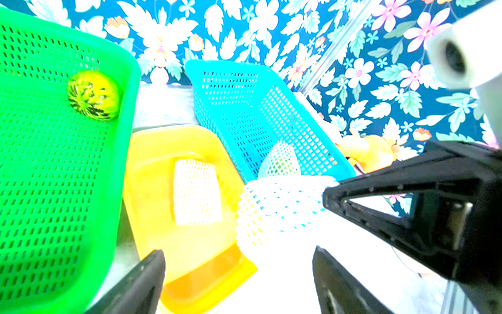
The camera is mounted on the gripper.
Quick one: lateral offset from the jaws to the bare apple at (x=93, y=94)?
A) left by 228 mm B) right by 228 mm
A
